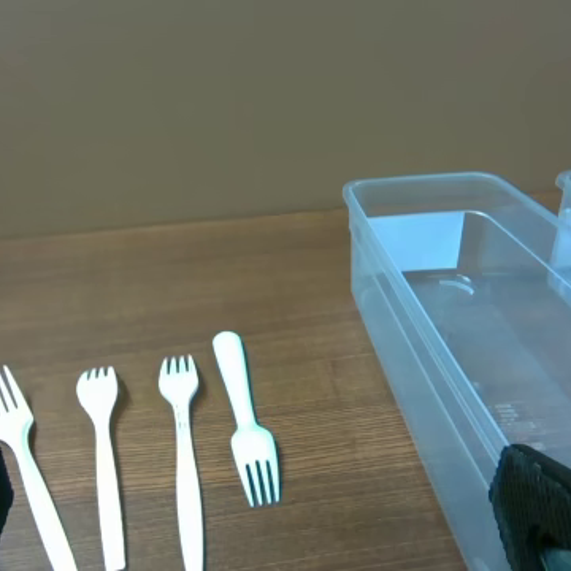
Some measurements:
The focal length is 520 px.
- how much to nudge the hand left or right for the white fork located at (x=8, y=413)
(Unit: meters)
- Left: 0.17 metres
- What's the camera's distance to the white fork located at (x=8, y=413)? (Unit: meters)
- Approximately 0.36 metres
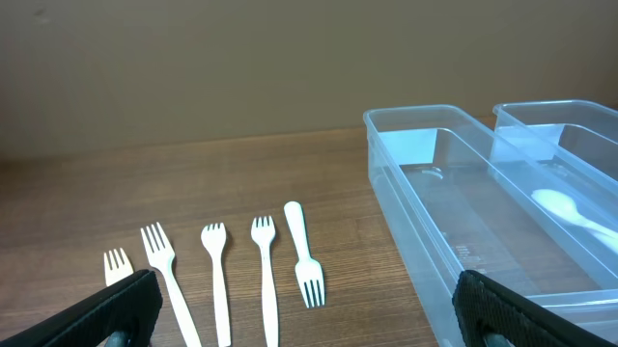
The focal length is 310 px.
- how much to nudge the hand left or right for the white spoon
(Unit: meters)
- Right: 0.26 metres
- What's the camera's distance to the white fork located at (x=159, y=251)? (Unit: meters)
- Approximately 0.36 metres
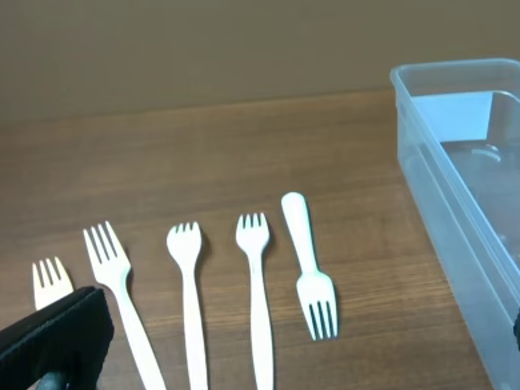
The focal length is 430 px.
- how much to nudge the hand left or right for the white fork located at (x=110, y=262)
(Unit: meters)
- Left: 0.17 metres
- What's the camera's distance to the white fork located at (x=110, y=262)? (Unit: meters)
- Approximately 0.36 metres
